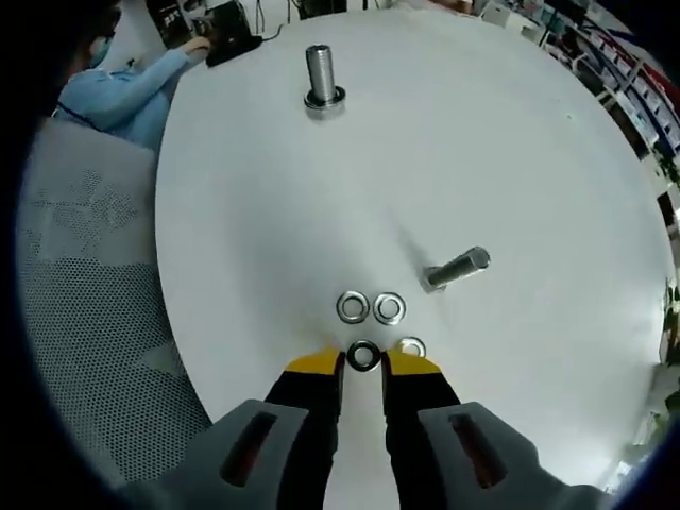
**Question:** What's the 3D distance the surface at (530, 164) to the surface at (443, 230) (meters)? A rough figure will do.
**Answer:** 0.13m

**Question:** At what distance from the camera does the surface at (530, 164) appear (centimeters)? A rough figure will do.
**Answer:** 15cm

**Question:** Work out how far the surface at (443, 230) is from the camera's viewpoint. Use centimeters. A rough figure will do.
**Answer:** 14cm

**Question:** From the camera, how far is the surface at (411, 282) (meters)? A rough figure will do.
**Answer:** 0.13m

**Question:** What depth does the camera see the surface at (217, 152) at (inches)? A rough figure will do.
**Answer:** 6in

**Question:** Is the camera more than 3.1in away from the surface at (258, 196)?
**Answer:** Yes

